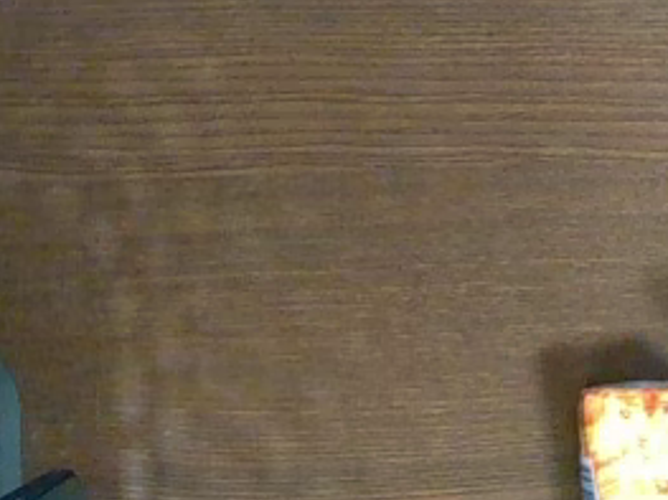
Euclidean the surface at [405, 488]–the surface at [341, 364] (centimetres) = 6
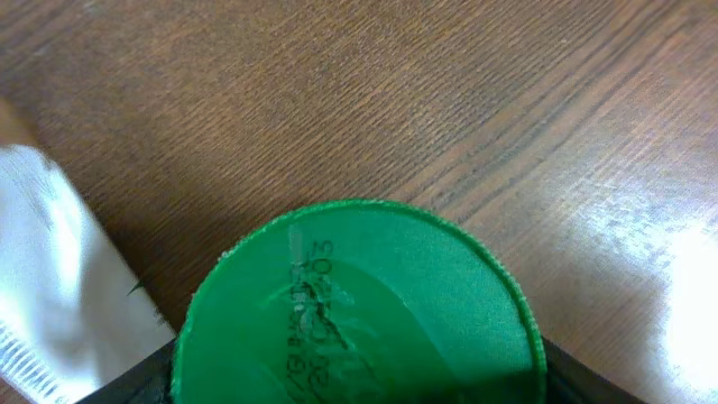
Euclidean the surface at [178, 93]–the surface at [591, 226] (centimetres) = 18
